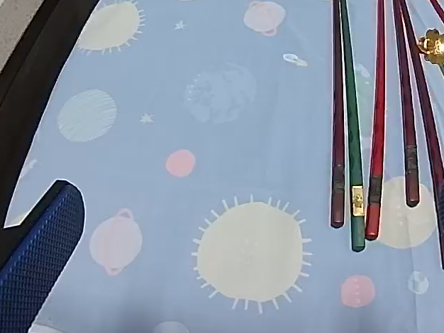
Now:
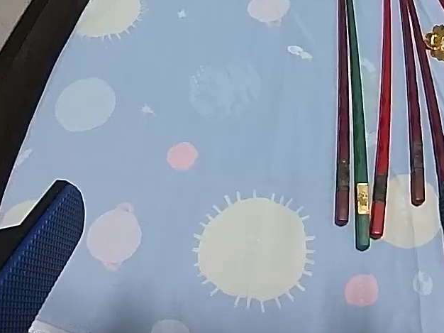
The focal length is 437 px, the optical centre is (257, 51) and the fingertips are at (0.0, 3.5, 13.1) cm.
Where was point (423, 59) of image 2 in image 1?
[417, 64]
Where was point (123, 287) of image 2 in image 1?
[124, 291]
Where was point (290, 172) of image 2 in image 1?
[286, 177]
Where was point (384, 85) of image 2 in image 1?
[378, 90]
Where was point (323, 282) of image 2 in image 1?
[319, 283]
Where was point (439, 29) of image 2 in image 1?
[432, 33]
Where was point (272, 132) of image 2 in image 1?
[269, 137]
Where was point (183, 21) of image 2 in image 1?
[181, 32]
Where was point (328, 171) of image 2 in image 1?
[323, 174]
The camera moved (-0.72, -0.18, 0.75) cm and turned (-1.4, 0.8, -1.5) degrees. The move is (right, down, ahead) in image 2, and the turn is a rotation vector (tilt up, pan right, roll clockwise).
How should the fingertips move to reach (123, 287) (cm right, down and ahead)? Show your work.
In image 1: (124, 291)
Lens distortion: too large to triangulate
Estimated depth ≈ 21.4 cm
Right of the camera ≈ -7.7 cm
Down from the camera ≈ 13.4 cm
From the fingertips = (right, down, depth) − fingertips = (-7.7, 13.4, 21.4) − (0.0, 3.5, 13.1) = (-7.7, 9.9, 8.3) cm
If I closed now, would that point be between the fingertips? no
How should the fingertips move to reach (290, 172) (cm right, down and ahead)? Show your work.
In image 1: (286, 177)
Lens distortion: small
Without the rotation = (286, 177) rotated by (1.4, -0.8, 1.5) degrees = (277, 166)
Parallax in x = 277 − 290 = -13 px
Pixels from centre = 277 − 257 = 20 px
Depth = (focal length × move right − pixels from centre × move ahead) / parallax = (437 × (-0.72) − 20 × 0.75) / (-13) = (-314.64 − 15) / (-13) = -329.64 / (-13) = 25.4 cm
Right of the camera ≈ 1.9 cm
Down from the camera ≈ 7.3 cm
From the fingertips = (right, down, depth) − fingertips = (1.9, 7.3, 25.4) − (0.0, 3.5, 13.1) = (1.9, 3.8, 12.3) cm
If I closed now, would that point be between the fingertips? no
